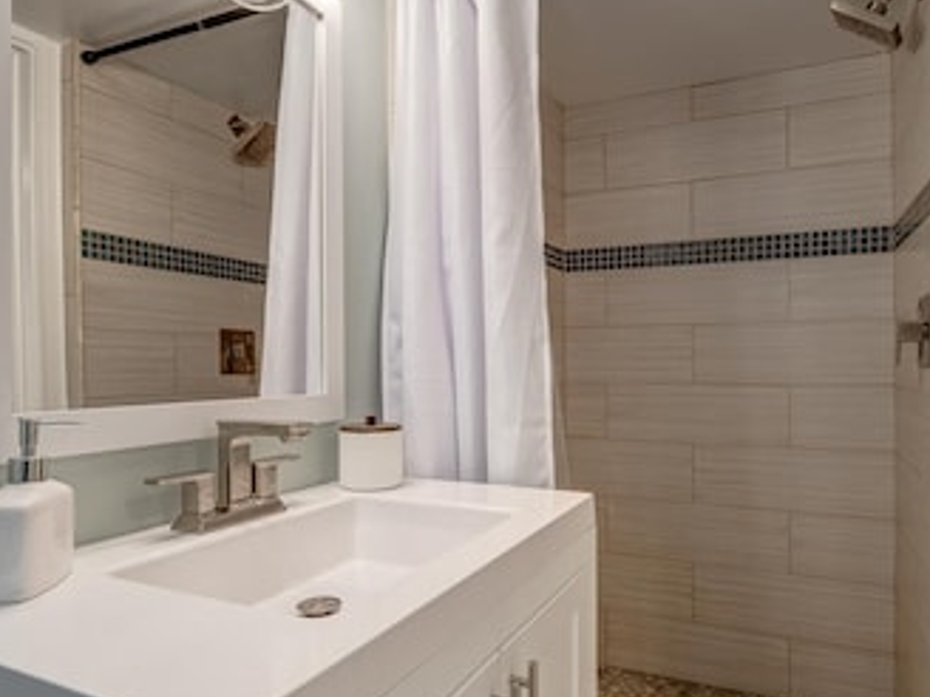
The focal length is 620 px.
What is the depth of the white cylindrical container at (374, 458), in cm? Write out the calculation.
Edge pixels: (370, 415), (370, 491)
Real size: about 13.4 cm
Apparent size = 491 - 415 = 76 px
Depth = focal length * real size / apparent size = 620 * 13.4 / 76 = 109.3 cm
